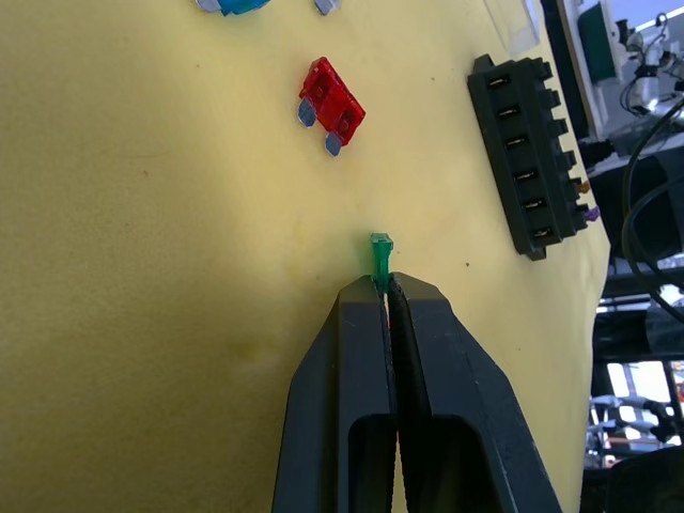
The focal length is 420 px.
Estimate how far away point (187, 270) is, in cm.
7.1
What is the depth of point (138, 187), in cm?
6.7
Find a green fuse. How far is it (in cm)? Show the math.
Position in the image: (381, 258)
Opposite edges: (381, 233), (385, 291)
Apparent size = √((385 − 381)² + (291 − 233)²) = 58 px
Physical size ≈ 1.5 cm
Distance from the camera = focal length × physical size ÷ apparent size = 420 × 1.5 ÷ 58 = 10.9 cm
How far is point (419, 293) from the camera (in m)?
0.084
